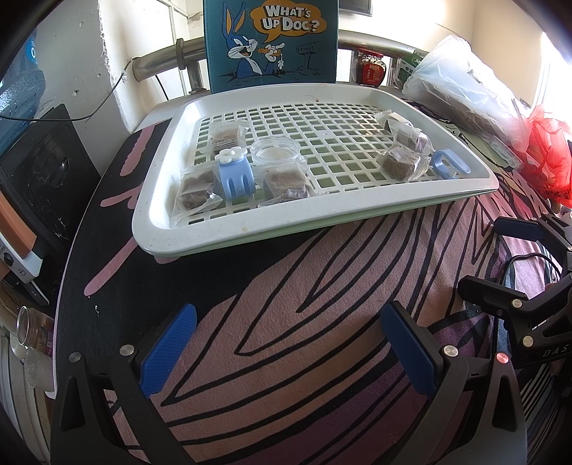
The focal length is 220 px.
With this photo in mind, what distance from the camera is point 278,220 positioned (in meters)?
0.101

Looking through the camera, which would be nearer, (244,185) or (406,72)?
(244,185)

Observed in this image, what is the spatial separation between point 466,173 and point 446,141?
8.4 cm

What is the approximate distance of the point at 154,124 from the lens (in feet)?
0.878

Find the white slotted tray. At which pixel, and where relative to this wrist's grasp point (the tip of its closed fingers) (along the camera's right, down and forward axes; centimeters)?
[168,247], offset (-5.7, -3.1, -3.6)

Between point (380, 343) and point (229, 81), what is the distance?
449 millimetres

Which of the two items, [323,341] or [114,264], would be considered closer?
[323,341]

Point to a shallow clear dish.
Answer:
[274, 153]

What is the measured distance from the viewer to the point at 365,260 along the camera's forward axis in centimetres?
13.2

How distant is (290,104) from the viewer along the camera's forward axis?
0.261m

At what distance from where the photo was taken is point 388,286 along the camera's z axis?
0.120 m

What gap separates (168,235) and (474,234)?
0.230 meters

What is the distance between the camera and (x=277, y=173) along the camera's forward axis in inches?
5.24

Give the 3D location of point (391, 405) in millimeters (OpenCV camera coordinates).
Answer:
(53, 84, 79)

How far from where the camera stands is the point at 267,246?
0.138m

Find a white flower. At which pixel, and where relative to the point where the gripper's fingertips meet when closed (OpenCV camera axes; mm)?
[231,155], offset (-37, -91, 4)

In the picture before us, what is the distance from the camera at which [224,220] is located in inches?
3.98

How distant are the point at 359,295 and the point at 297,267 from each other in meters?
0.040

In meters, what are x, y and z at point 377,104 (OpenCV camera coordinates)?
(0.142, -0.215, 0.278)

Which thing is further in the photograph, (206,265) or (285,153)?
(285,153)
